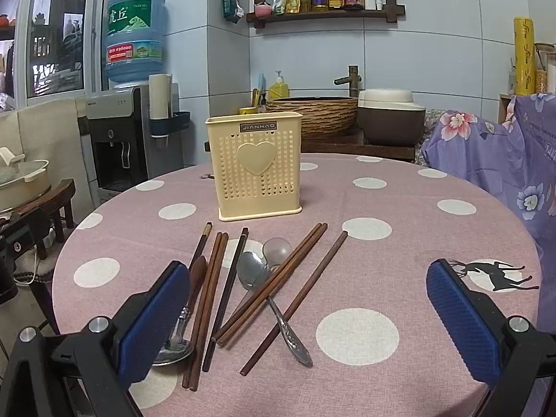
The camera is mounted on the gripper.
Determine whether the cream perforated plastic holder is wider than 0.09 m.
yes
